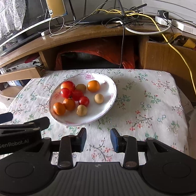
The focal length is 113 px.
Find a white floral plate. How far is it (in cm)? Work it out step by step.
Position in the image: (106, 93)
Endpoints: (48, 107), (117, 89)
Apparent size = √((117 − 48)² + (107 − 89)²) = 71 px
Actual size ≈ 17.8 cm
Depth = focal length × actual size / apparent size = 113 × 17.8 / 71 = 28.3 cm
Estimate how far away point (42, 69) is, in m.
0.45
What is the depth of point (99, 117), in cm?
22.5
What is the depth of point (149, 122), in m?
0.23
